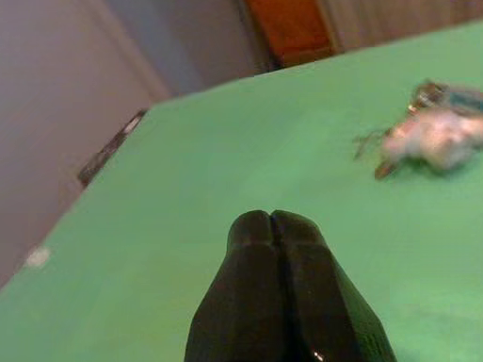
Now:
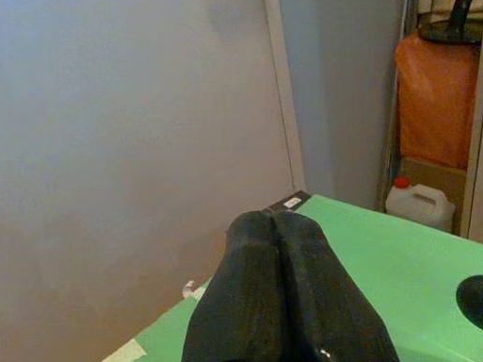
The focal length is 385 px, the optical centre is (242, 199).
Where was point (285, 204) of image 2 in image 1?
[126, 129]
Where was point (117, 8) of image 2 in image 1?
out of view
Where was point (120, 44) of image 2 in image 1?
out of view
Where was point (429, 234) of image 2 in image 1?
[256, 85]
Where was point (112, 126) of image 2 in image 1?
out of view
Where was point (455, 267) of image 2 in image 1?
[279, 100]
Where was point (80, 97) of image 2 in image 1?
out of view
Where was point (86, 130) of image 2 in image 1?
out of view
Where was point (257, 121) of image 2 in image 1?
[98, 72]
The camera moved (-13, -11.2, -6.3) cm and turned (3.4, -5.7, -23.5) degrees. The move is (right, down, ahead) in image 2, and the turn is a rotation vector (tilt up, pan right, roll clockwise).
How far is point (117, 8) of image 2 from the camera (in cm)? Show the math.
In image 1: out of view, so can't triangulate
Depth by eye ~ 62.3 cm
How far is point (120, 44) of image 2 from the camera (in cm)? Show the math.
In image 1: out of view, so can't triangulate
Depth by eye ~ 64.7 cm
